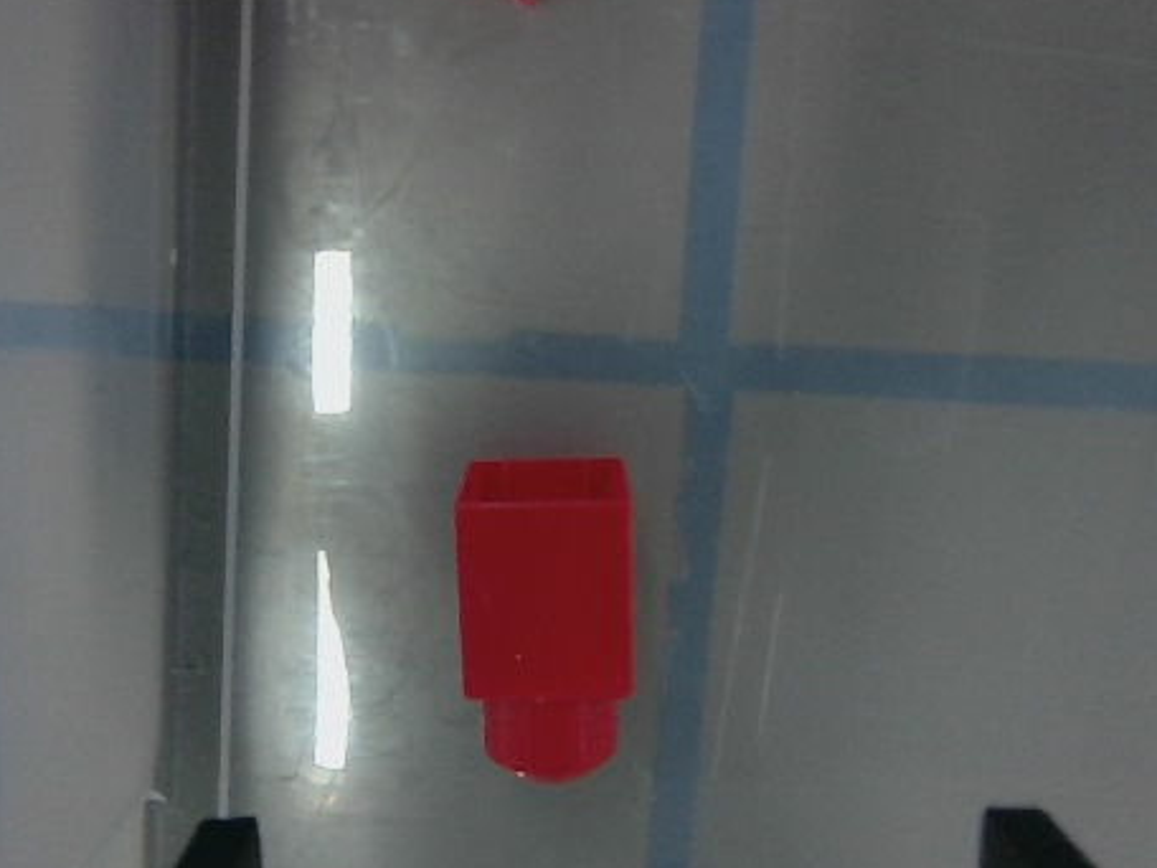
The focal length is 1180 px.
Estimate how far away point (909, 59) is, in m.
0.220
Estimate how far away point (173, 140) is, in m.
0.224
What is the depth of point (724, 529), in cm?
24.0
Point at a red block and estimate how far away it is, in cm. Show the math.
Location: (546, 615)
Edges: (459, 622), (632, 618)
Size in the image = sqrt((632 - 459)**2 + (622 - 618)**2) = 173 px
Real size ~ 3.0 cm
Distance from the camera = focal length * real size / size in the image = 1180 * 3.0 / 173 = 20.5 cm
